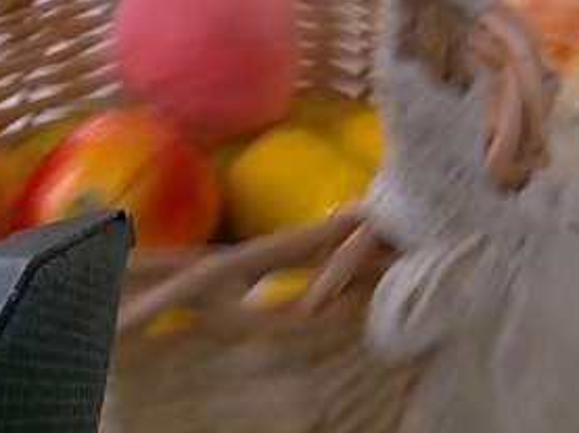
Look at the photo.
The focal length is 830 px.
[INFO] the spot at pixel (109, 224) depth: 10.0 cm
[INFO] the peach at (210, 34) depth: 24.7 cm
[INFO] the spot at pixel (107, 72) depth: 30.4 cm
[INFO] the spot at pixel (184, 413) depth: 14.5 cm
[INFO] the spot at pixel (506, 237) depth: 14.1 cm
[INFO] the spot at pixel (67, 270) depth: 8.5 cm
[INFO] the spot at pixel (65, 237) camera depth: 8.8 cm
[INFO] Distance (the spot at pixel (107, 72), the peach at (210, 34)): 7.1 cm
